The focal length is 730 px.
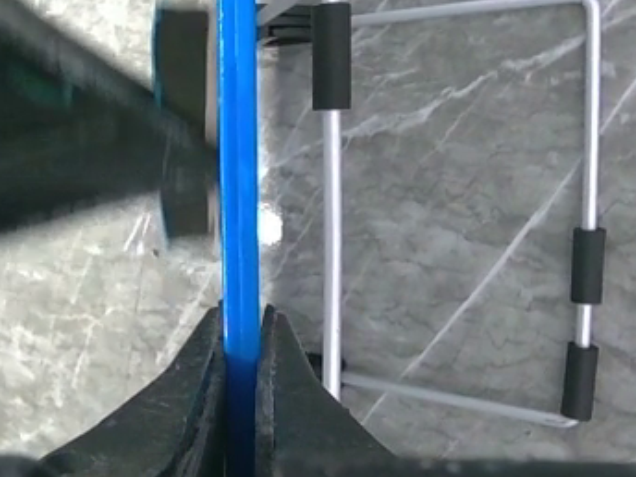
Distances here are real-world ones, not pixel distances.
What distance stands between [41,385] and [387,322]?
25.4 centimetres

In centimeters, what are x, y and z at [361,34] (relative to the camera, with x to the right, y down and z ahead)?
(1.7, -8.3, 29.7)

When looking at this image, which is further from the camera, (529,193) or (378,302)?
(378,302)

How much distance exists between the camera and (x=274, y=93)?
1.059 ft

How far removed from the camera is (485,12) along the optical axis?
26.9 cm

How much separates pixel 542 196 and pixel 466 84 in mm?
51

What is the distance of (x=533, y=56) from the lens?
262 millimetres

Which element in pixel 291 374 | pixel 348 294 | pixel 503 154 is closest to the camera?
pixel 291 374

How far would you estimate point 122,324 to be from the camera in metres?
0.40

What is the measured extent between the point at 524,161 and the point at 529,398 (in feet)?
0.29

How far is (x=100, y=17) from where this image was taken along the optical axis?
37.7 cm

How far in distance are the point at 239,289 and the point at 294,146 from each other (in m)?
0.21

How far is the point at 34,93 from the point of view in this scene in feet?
0.59

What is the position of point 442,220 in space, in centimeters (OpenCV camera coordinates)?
(4.8, -0.7, 28.8)

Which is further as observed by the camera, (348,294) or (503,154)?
(348,294)

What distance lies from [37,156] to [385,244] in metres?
0.16

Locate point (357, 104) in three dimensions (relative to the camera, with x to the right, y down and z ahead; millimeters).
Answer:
(16, -55, 302)

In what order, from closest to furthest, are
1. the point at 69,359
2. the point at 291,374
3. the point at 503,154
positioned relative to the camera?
the point at 291,374
the point at 503,154
the point at 69,359

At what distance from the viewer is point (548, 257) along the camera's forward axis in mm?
268

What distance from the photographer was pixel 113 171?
7.74 inches

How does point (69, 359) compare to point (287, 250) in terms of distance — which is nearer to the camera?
point (287, 250)

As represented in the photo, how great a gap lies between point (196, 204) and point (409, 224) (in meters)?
0.11

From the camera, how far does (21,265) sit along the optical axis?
0.44 metres
